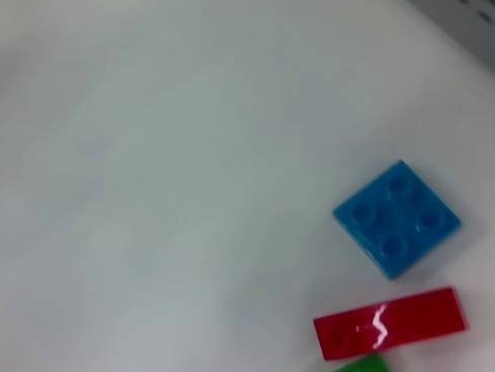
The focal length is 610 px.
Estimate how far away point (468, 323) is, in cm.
22.1
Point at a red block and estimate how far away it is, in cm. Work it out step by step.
Pixel: (383, 325)
Opposite edges: (319, 341), (459, 307)
Size in the image = √((459 − 319)² + (341 − 307)²) = 144 px
Real size ≈ 4.9 cm
Depth = focal length × real size ÷ size in the image = 610 × 4.9 ÷ 144 = 20.8 cm
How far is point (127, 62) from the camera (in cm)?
28.2
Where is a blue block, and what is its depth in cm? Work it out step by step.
Pixel: (396, 218)
Opposite edges: (362, 247), (431, 189)
Size in the image = √((431 − 362)² + (247 − 189)²) = 90 px
Real size ≈ 3.2 cm
Depth = focal length × real size ÷ size in the image = 610 × 3.2 ÷ 90 = 21.7 cm
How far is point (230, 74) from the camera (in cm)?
26.7
